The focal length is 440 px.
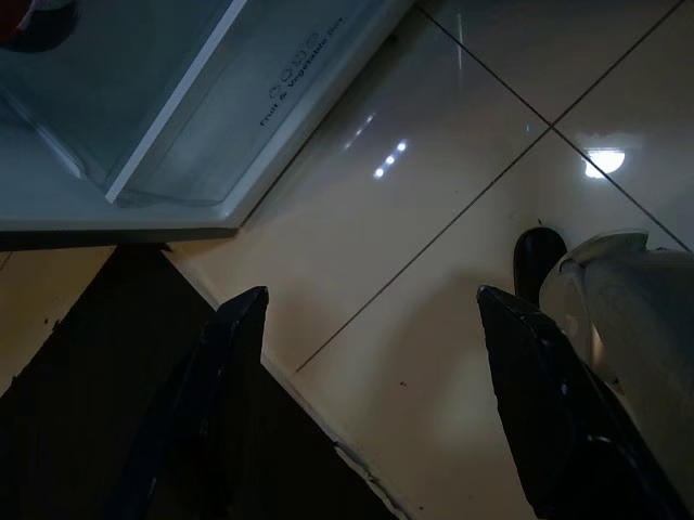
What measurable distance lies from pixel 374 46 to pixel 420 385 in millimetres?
458

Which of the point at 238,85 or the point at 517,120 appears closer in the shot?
the point at 238,85

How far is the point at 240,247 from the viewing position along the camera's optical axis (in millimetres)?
675

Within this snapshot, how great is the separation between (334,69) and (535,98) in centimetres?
25.5

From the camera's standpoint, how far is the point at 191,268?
2.279ft

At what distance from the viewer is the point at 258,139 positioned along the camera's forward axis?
54.5 cm

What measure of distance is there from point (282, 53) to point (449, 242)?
31.7 centimetres

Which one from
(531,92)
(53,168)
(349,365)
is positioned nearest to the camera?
(53,168)

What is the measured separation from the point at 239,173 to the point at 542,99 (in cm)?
39.7

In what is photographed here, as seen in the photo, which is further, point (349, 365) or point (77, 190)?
point (349, 365)

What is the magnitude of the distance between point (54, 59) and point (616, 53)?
59.9 centimetres

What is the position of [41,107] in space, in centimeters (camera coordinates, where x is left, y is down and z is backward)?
(28.2, -13.8, -40.5)

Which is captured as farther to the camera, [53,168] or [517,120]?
[517,120]

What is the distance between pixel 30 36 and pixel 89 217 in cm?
14.7

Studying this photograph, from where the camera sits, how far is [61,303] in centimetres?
76.4

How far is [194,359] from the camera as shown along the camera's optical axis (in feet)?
0.254

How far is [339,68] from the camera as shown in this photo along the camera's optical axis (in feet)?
1.776

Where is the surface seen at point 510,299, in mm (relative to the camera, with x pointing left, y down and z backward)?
(-36, 9, -100)

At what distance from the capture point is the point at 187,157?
0.456 m

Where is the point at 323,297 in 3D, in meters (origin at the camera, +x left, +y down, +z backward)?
(0.040, 0.056, -0.656)

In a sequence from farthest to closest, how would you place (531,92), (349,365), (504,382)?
(349,365), (531,92), (504,382)

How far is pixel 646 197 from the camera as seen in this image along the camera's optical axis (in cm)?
54.1

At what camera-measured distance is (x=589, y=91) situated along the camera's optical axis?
54.8cm
